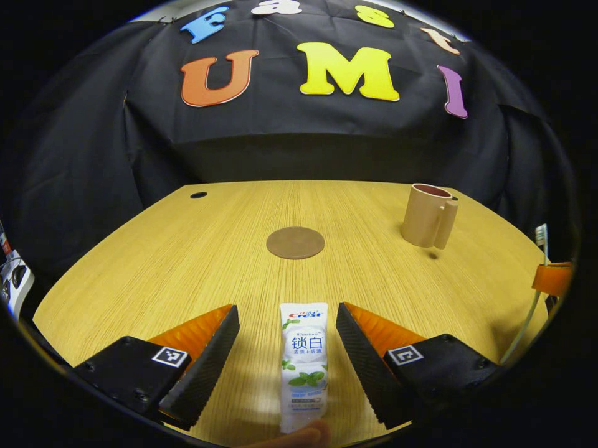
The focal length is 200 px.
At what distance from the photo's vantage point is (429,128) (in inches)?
21.10

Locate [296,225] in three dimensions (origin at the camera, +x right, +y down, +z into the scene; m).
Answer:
(-0.005, 0.003, 0.333)

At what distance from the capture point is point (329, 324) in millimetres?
158

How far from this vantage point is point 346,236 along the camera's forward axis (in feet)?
0.991

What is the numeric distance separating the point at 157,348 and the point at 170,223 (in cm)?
34.3

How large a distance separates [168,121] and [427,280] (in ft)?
2.716

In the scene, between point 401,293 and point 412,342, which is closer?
point 412,342

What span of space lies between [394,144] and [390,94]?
0.212 m

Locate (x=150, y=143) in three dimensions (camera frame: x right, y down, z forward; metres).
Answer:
(-0.531, -0.338, 0.516)

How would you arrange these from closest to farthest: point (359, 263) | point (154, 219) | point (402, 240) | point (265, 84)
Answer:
point (359, 263) < point (402, 240) < point (154, 219) < point (265, 84)

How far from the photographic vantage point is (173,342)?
0.251 ft

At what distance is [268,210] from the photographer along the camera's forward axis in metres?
0.393

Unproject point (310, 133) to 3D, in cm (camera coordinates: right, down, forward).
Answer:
(3.7, -31.2, 54.8)

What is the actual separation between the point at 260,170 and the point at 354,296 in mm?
526

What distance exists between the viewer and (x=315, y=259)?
24.9 cm

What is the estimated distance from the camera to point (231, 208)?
405mm

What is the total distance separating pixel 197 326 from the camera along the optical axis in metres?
0.101

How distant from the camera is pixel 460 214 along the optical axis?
1.275ft

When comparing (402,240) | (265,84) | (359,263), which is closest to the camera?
(359,263)

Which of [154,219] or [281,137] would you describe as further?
[281,137]

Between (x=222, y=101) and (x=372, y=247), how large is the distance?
63.7cm

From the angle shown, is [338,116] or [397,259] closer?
[397,259]

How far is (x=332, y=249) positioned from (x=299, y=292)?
0.308 feet
